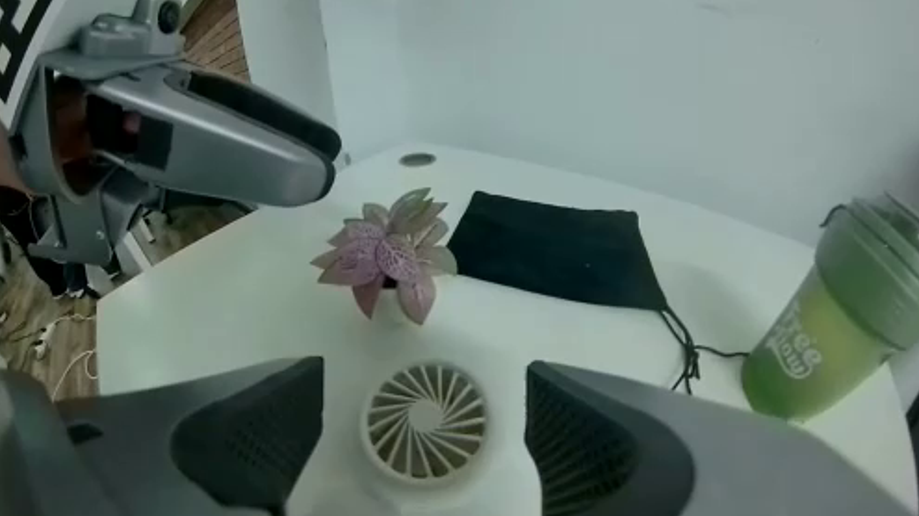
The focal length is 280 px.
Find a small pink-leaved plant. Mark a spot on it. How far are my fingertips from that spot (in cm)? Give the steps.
Where the fingertips would meet: at (414, 355), depth: about 10.7 cm
Small pink-leaved plant: at (387, 244), depth: about 16.3 cm
Ahead = object depth - fingertip depth = 16.3 - 10.7 = 5.6 cm
Right of the fingertips: about -1.9 cm
Down from the fingertips: about -4.2 cm
Straight-line distance = sqrt(ahead^2 + right^2 + down^2) = sqrt(5.6^2 + (-1.9)^2 + (-4.2)^2) = 7.3 cm
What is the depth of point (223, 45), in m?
1.09
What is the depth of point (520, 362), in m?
0.18
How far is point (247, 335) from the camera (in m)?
0.20
